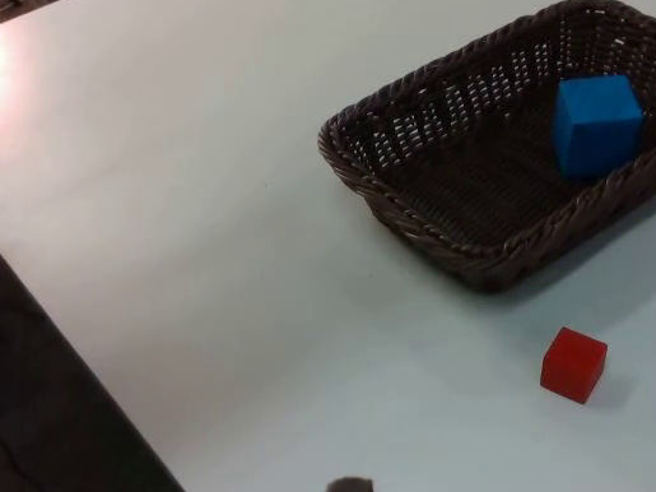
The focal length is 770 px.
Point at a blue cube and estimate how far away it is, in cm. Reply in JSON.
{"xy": [599, 114], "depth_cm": 54.9}
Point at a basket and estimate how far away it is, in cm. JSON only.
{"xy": [446, 152], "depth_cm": 61.7}
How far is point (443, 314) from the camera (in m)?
0.523
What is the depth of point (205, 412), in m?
0.480
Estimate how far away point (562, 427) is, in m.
0.458
